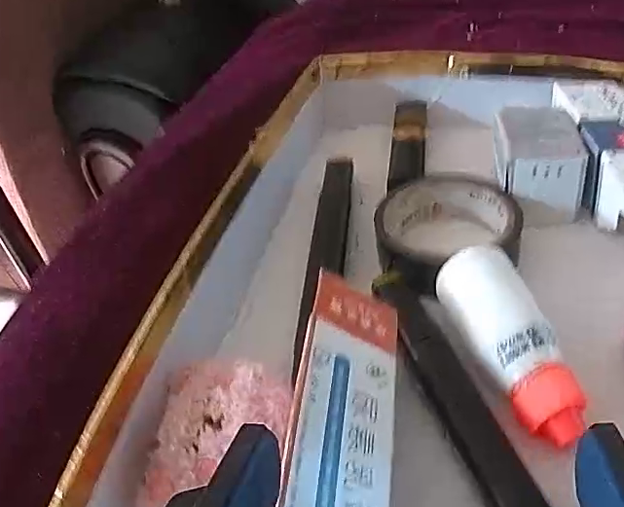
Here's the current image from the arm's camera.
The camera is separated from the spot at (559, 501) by 0.147 meters.
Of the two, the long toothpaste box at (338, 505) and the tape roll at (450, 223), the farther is the tape roll.
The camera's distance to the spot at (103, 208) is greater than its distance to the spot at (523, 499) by 0.159 meters.
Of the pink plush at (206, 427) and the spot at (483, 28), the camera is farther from the spot at (483, 28).
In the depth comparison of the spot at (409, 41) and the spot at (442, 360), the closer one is the spot at (442, 360).
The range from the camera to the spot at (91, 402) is 0.203 meters.
